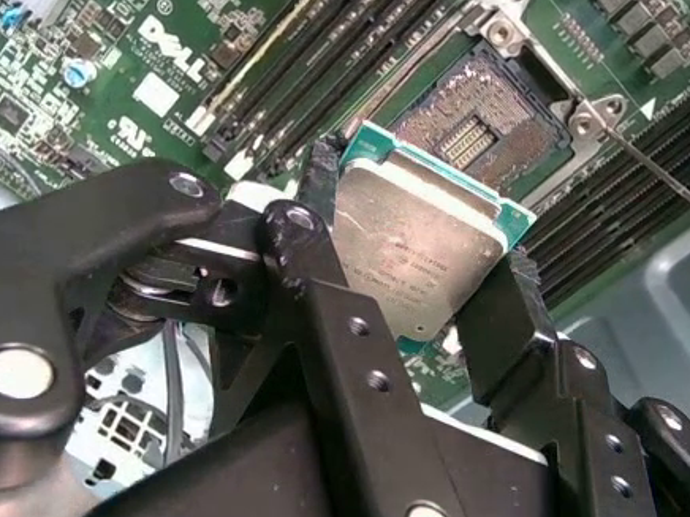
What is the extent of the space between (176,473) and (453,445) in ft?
0.127

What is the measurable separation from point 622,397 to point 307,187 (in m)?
0.156

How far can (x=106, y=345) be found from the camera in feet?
0.328

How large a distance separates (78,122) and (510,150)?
6.44 inches

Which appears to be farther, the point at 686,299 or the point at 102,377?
the point at 102,377

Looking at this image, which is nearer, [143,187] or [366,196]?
[143,187]

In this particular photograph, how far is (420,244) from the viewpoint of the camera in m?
0.143

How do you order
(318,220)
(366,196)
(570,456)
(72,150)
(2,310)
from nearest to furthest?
1. (2,310)
2. (570,456)
3. (318,220)
4. (366,196)
5. (72,150)

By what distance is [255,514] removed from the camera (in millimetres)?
63

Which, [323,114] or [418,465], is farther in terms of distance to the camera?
[323,114]

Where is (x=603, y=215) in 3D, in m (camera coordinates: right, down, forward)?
(0.102, -0.017, 0.243)

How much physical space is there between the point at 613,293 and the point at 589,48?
0.337ft

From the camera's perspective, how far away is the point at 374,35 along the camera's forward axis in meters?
0.216

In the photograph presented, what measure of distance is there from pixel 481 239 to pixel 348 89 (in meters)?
0.103

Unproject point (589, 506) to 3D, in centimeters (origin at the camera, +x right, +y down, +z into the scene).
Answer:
(3.1, 3.2, 7.8)

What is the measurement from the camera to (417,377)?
294 millimetres

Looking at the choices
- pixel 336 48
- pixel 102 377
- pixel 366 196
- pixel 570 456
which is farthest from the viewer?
pixel 102 377

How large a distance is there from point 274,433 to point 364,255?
0.076 m

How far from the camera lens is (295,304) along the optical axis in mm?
93

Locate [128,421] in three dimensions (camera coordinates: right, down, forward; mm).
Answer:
(-105, 79, 306)

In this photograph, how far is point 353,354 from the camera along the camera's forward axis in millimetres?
82

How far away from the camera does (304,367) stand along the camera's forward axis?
0.085 metres

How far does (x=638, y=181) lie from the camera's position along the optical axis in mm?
236
